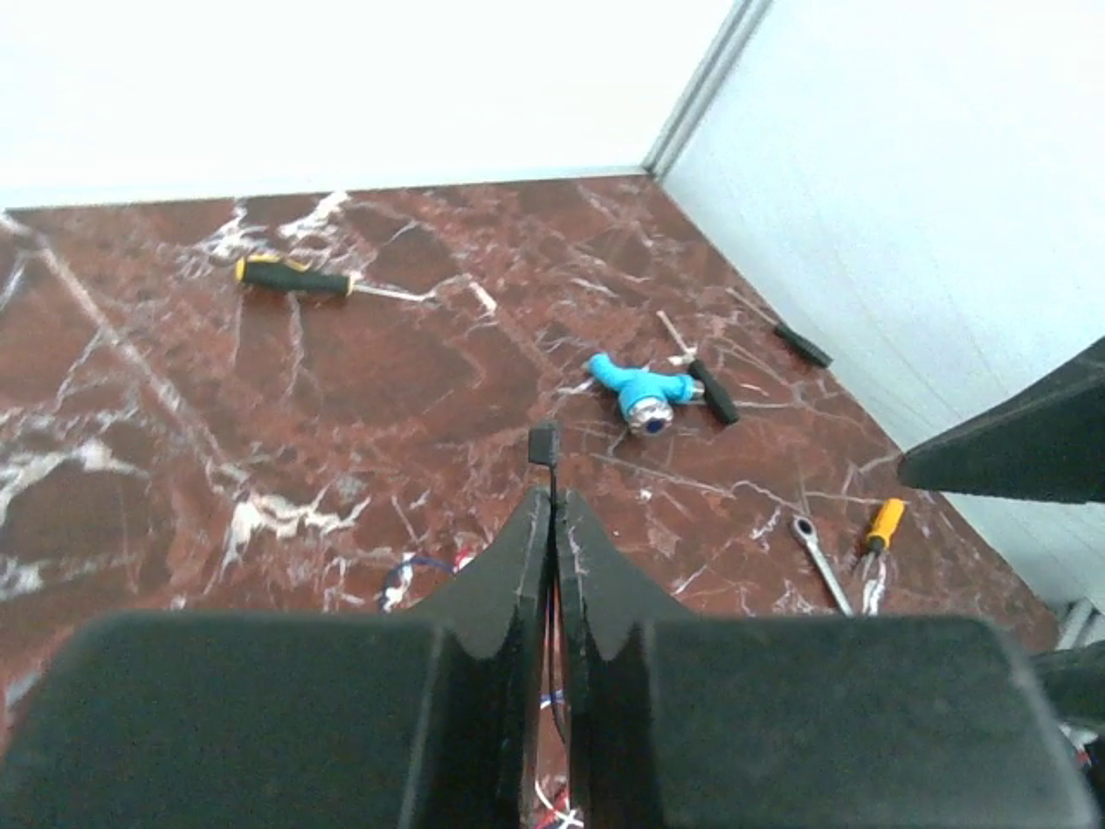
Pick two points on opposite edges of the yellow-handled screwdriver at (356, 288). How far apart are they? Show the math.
Actual size ≈ 14.6 cm
Endpoints: (237, 265), (422, 302)
Apparent size = √((422 − 237)² + (302 − 265)²) = 189 px
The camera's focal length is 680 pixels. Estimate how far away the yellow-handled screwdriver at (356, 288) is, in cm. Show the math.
Depth = focal length × actual size / apparent size = 680 × 14.6 / 189 = 52.5 cm
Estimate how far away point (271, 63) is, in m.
0.523
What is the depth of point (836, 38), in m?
0.731
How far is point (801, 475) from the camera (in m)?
0.637
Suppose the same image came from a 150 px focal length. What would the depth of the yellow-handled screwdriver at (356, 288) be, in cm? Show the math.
Depth = focal length × actual size / apparent size = 150 × 14.6 / 189 = 11.6 cm
